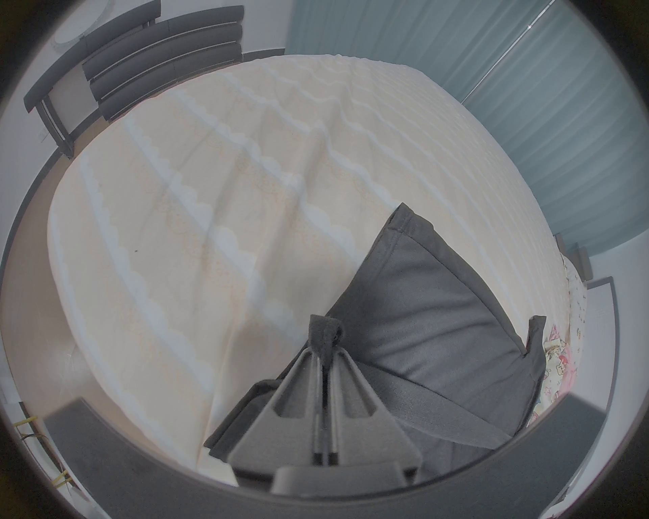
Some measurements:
Prompt: How far into the scene is the surface at <405, 148>, counting from the camera? Answer in cm. Number only.
Response: 21.7

Prompt: what depth is the surface at <428, 276> at
Answer in cm. Number only.
Response: 15.4

Prompt: Please tell me the depth of the surface at <220, 176> as seen from the camera. Answer in cm. Number only.
Response: 13.2

Prompt: So how far away from us is the surface at <461, 133> in this picture? Answer in cm. Number only.
Response: 34.3

Prompt: Guess how far the surface at <308, 166> is from the lens. Answer in cm. Number only.
Response: 15.6

Prompt: distance from camera to the surface at <283, 262>? Answer in cm. Number only.
Response: 12.7

Prompt: what depth is the surface at <233, 307> at
Answer in cm. Number only.
Response: 11.0

Prompt: Q: distance between the surface at <283, 262> and the surface at <405, 148>? Answer in cm. Number only.
Response: 23.8

